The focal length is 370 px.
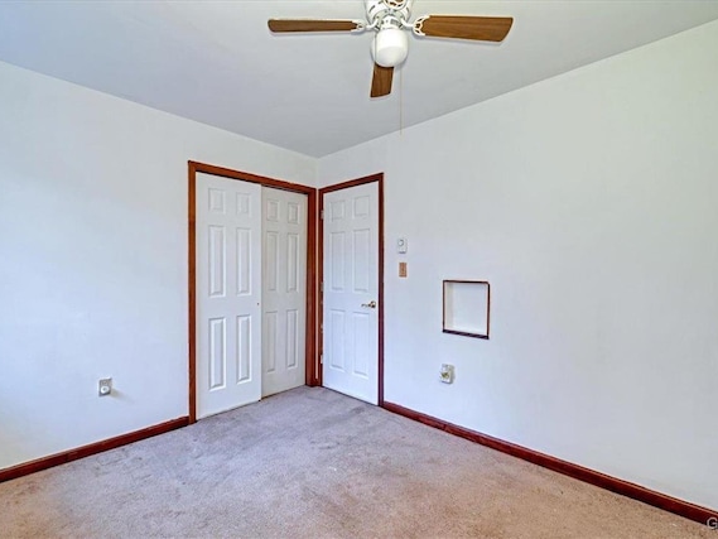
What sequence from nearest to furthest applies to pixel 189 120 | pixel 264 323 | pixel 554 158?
pixel 554 158 < pixel 189 120 < pixel 264 323

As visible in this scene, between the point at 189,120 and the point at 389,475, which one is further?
the point at 189,120

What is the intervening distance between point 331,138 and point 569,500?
302 centimetres

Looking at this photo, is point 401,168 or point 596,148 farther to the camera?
point 401,168

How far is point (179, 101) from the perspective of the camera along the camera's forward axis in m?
2.54

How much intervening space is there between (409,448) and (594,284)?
156 cm

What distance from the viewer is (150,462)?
7.49 feet

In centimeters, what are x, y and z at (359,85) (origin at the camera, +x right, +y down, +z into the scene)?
(0, -116, 234)

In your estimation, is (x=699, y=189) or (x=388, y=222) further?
(x=388, y=222)

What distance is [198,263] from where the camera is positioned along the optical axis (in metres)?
2.95

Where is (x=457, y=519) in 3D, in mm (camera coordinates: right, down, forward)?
(478, 1223, 1826)

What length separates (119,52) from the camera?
1.97 m

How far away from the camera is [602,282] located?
7.03 ft

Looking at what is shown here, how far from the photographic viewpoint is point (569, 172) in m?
2.26

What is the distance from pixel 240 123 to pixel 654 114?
269cm

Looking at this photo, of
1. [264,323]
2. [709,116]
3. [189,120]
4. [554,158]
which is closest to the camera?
[709,116]

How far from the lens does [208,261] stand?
3.02m

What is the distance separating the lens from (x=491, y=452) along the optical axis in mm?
2495

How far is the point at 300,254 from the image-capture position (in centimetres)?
384

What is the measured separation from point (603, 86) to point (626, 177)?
54cm

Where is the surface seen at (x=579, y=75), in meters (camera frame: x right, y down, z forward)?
(1.29, -1.14, 2.21)

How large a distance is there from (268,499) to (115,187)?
7.23ft

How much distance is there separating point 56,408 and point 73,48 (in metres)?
2.10
